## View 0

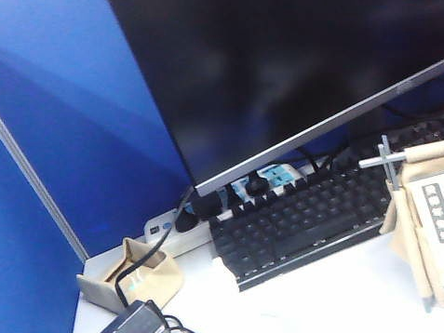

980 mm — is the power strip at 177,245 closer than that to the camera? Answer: Yes.
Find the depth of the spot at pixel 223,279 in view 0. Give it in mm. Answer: Depth: 328 mm.
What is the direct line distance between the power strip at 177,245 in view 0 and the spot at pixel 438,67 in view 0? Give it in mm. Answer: About 448 mm apart.
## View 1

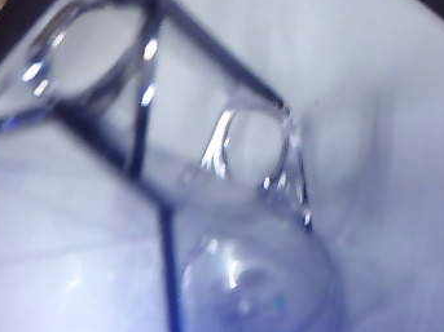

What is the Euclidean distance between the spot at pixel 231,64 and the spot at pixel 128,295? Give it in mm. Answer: The distance is about 87 mm.
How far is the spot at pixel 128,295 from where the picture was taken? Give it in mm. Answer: Maybe 208 mm.
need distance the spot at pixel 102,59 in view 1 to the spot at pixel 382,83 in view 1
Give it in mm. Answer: Around 110 mm.
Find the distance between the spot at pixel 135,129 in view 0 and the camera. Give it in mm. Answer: Somewhere near 683 mm.
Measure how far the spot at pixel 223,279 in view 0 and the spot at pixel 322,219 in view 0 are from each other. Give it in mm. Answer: Looks like 263 mm.
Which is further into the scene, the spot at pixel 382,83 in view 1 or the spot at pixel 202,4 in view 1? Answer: It would be the spot at pixel 202,4 in view 1.
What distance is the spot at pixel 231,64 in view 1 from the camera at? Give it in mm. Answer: 204 mm, roughly.
